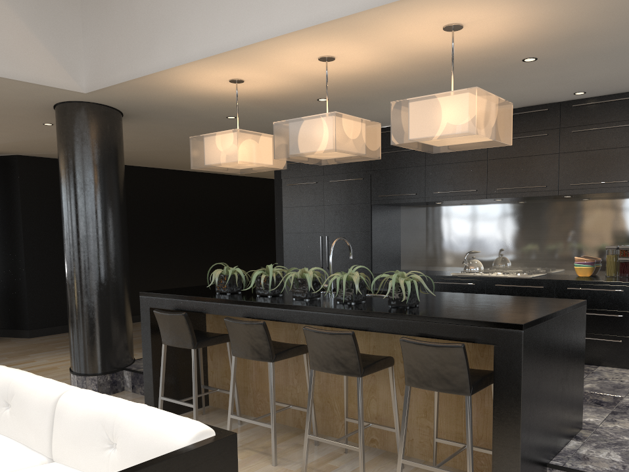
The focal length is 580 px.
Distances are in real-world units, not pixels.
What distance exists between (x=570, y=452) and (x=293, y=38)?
302 centimetres

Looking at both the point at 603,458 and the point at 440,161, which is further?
the point at 440,161

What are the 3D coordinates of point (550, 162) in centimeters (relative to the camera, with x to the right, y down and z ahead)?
(229, -71, 569)

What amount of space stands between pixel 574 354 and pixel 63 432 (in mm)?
2891

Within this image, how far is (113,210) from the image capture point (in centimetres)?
562

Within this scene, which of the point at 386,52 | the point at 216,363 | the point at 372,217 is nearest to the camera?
the point at 386,52

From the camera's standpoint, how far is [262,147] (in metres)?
4.59

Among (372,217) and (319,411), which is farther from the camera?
(372,217)

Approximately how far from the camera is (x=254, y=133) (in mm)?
4521

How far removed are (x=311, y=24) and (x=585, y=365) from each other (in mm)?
4042

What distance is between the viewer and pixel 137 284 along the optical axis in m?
10.3

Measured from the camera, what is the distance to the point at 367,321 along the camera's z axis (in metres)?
3.32

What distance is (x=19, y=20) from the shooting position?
15.5 ft

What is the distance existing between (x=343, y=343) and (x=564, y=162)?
3461mm

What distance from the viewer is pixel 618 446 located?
3.35m

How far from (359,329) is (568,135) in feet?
11.3

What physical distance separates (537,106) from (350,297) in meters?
3.29

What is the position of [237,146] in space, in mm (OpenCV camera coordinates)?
(-568, -657, 4388)

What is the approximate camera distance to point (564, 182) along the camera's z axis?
5604 mm

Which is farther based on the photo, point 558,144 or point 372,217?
point 372,217

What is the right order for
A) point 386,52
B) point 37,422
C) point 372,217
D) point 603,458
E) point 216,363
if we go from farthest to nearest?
1. point 372,217
2. point 216,363
3. point 386,52
4. point 603,458
5. point 37,422

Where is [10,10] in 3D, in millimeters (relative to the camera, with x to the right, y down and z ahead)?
(-2324, -1716, 4666)

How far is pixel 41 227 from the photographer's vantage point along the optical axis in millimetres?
8977
